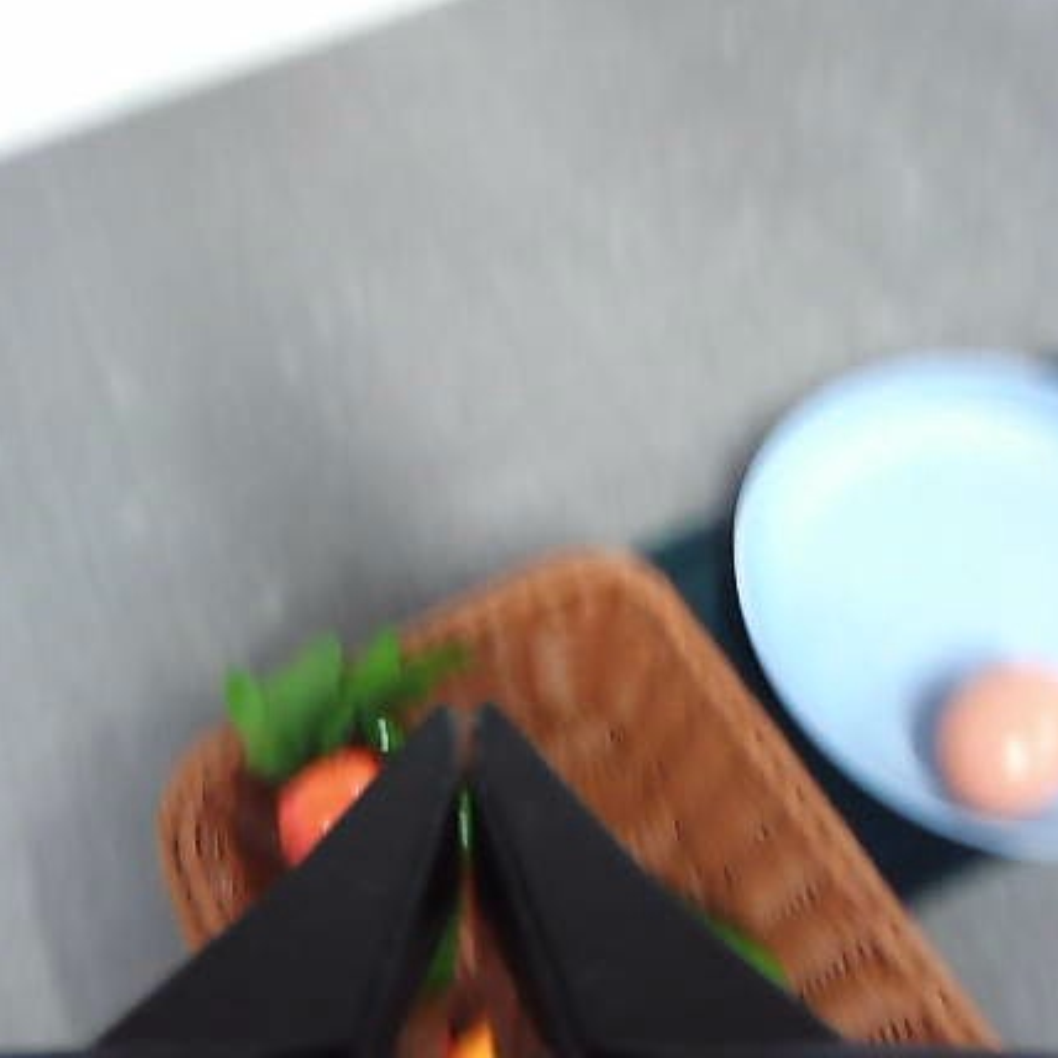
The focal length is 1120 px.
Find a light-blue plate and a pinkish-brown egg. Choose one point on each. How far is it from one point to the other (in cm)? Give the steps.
Light-blue plate: at (955, 512), depth ≈ 49.2 cm
Pinkish-brown egg: at (1009, 735), depth ≈ 40.0 cm
Gap in the image plane ≈ 7.7 cm
Depth gap = 49.2 − 40.0 = 9.2 cm
Distance = √(gap in the image plane² + depth gap²) = √(7.7² + 9.2²) = 12.0 cm
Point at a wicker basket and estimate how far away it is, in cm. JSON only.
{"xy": [587, 648], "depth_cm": 43.5}
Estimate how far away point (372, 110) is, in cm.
66.7
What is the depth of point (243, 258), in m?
0.609
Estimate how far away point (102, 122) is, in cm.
67.3
